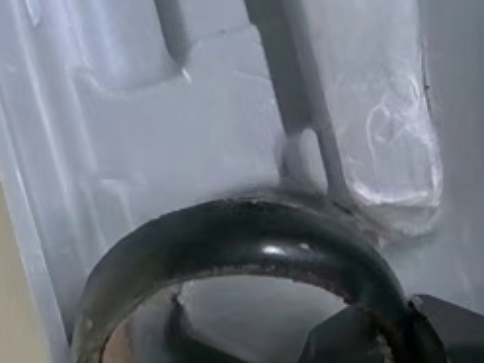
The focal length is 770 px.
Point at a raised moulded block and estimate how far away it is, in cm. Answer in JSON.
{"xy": [352, 30], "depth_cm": 10.8}
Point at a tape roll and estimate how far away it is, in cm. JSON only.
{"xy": [184, 246], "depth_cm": 8.2}
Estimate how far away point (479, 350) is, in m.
0.079
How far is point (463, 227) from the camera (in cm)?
12.0
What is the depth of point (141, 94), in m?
0.113
